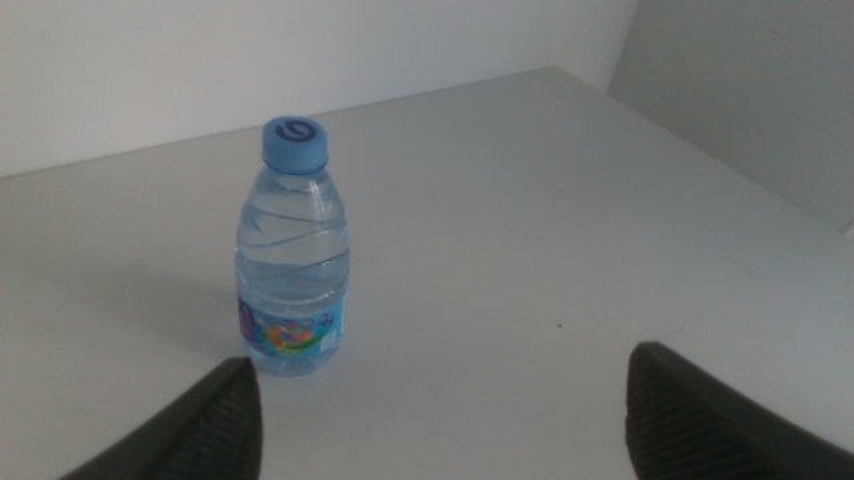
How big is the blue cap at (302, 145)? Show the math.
True span ≈ 3.0 cm
Endpoints: (263, 145), (326, 145)
Apparent span = 326 − 263 = 63 px
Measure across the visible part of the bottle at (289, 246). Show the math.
True span ≈ 6.0 cm
Endpoints: (236, 246), (347, 246)
Apparent span = 347 − 236 = 111 px
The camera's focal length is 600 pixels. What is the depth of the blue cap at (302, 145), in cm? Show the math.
Distance from the camera = focal length × true span / apparent span = 600 × 3.0 / 63 = 28.6 cm
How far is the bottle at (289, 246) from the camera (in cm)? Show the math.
Distance from the camera = focal length × true span / apparent span = 600 × 6.0 / 111 = 32.4 cm
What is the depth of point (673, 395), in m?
0.098
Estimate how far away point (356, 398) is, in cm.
38.1
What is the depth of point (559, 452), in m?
0.372
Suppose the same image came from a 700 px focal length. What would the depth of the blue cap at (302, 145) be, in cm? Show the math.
Distance from the camera = focal length × true span / apparent span = 700 × 3.0 / 63 = 33.3 cm
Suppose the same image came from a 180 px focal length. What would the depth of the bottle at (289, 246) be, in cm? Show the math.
Distance from the camera = focal length × true span / apparent span = 180 × 6.0 / 111 = 9.7 cm
